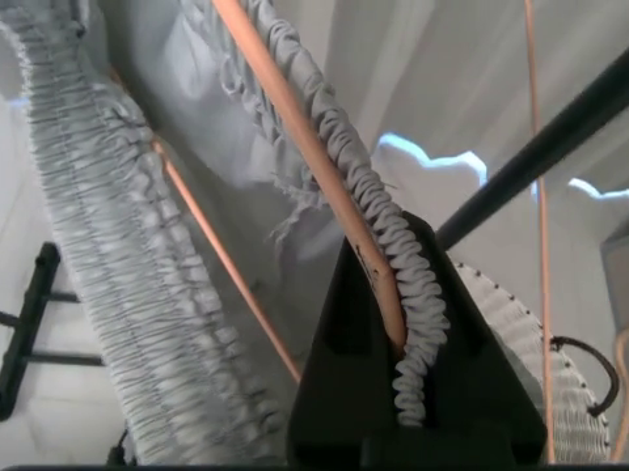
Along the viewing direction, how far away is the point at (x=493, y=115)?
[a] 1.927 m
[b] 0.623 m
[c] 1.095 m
c
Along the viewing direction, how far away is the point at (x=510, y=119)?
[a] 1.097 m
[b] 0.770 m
a
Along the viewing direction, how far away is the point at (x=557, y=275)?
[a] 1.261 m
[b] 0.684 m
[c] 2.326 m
a
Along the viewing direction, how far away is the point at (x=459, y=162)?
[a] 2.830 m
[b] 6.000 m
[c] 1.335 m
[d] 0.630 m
c
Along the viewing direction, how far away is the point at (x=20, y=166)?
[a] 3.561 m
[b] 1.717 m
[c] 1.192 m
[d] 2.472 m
c
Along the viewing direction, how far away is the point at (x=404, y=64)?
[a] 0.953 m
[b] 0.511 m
a
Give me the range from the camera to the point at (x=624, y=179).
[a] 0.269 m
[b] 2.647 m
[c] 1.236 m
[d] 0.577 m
c
